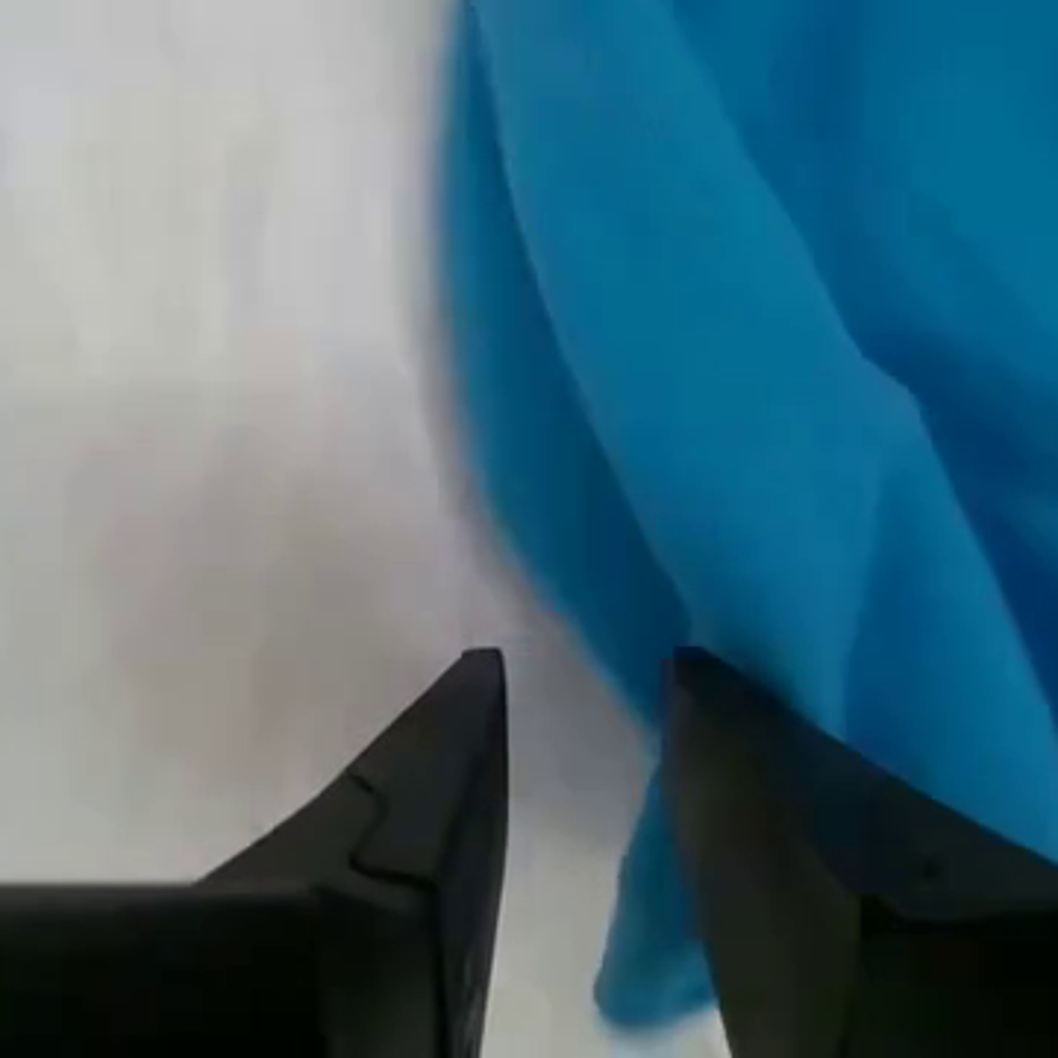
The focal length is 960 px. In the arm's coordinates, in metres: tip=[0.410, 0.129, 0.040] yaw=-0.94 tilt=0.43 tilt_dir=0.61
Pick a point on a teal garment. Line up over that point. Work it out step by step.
Teal garment: pixel (933, 289)
Spot straight below the gripper: (552, 667)
Error right in the image ~ 0.061 m
Error up in the image ~ 0.061 m
Image right, in the arm's axes = (cos(yaw), sin(yaw)) = (cos(-0.94), sin(-0.94)) = (0.590, -0.808)
Image up, in the arm's axes = (-sin(yaw), cos(yaw)) = (0.808, 0.590)
Move = error right * image right + error up * image up = 0.061 * (0.590, -0.808) + 0.061 * (0.808, 0.590) = (0.085, -0.013) m
Goal = tip + move = (0.410, 0.129) + (0.085, -0.013) = (0.495, 0.116) m
Length of the move = sqrt(0.085**2 + (-0.013)**2) = 0.086 m
Already lined up (within 0.02 m)? 0.086 >= 0.02, so no
